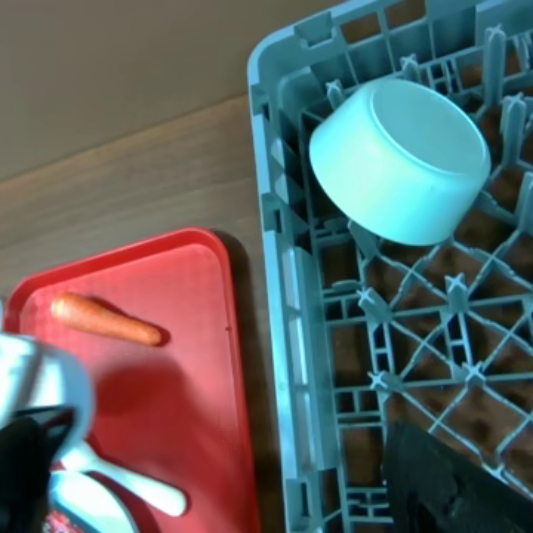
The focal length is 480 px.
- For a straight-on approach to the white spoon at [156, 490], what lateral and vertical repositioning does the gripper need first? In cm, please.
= left by 5.1, down by 28.5
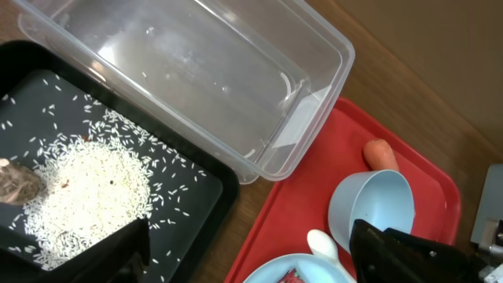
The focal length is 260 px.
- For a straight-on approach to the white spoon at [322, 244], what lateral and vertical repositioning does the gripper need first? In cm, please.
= right by 9.2, down by 19.1
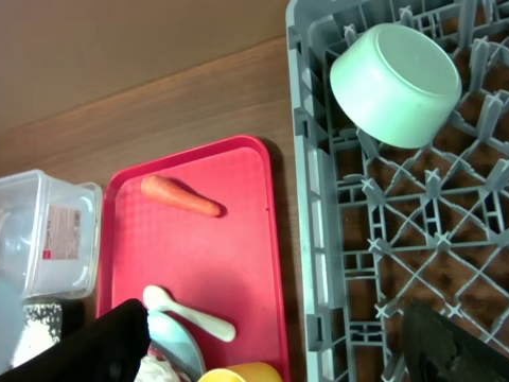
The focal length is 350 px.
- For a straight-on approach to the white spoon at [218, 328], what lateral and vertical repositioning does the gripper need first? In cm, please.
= left by 6.8, down by 25.6
